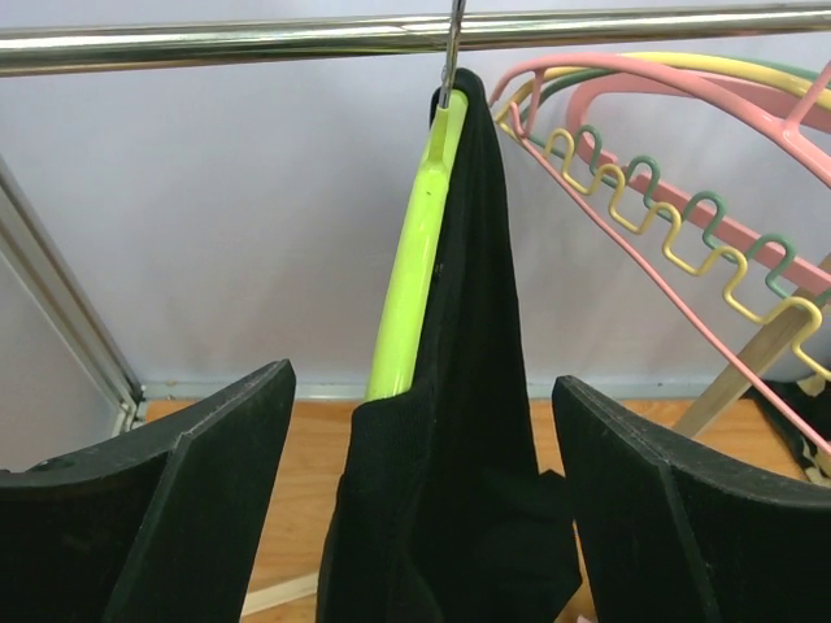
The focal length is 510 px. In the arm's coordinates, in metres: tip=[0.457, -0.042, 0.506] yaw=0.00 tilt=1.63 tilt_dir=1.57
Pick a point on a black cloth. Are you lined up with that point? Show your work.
Black cloth: pixel (451, 531)
Going straight down, the gripper lands at: (420, 379)
Offset right in the image ≈ 0.061 m
Offset up in the image ≈ 0.101 m, ignoring height (the point only appears below the landing spot because of the viewpoint)
Image right, in the arm's axes = (cos(yaw), sin(yaw)) = (cos(0.00), sin(0.00)) = (1.000, 0.000)
Image up, in the arm's axes = (-sin(yaw), cos(yaw)) = (0.000, 1.000)
Move = offset right × image right + offset up × image up = 0.061 × (1.000, 0.000) + 0.101 × (0.000, 1.000) = (0.061, 0.101) m
Goal = tip + move = (0.457, -0.042) + (0.061, 0.101) = (0.518, 0.059) m
Distance to move = √(0.061² + 0.101²) = 0.118 m
Lined up (within 0.02 m)? 0.118 ≥ 0.02, so no
